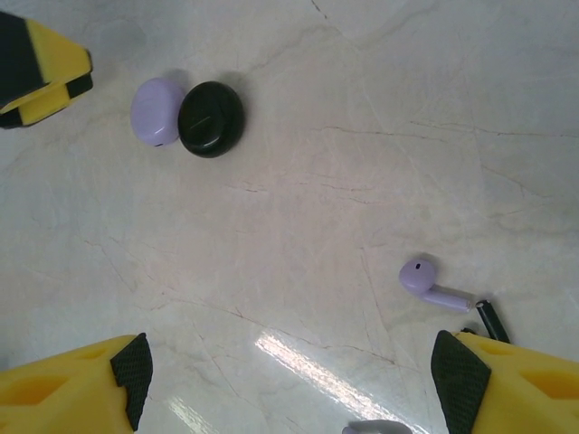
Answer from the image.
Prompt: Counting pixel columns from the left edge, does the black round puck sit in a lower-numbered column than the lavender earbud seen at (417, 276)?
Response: yes

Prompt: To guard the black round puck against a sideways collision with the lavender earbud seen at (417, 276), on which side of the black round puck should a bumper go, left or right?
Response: right

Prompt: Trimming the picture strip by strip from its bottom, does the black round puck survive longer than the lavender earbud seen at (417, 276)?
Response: yes

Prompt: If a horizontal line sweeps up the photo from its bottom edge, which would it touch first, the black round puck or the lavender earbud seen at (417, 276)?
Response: the lavender earbud

